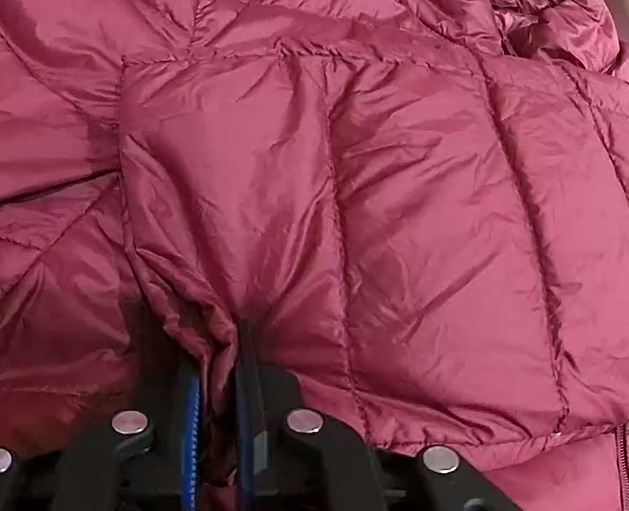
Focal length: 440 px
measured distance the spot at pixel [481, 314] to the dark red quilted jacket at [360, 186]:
5.8 cm.
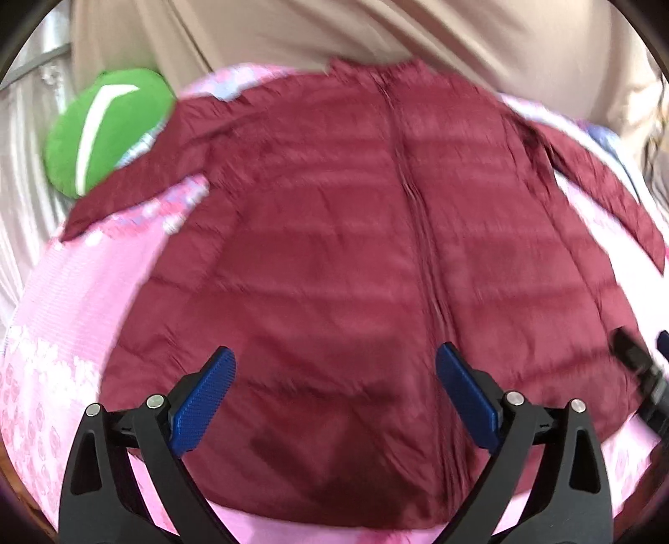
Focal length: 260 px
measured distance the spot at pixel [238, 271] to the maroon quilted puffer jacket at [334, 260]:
7.7 cm.
